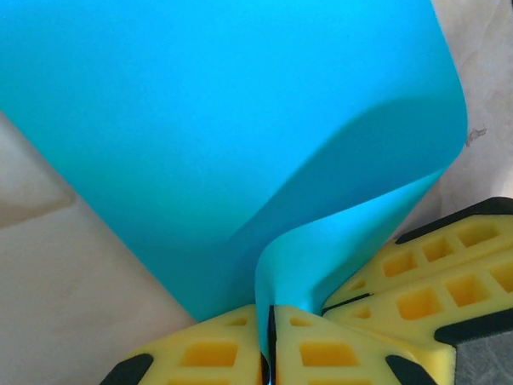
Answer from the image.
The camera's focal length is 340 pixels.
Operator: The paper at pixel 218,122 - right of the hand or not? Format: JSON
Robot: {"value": false}
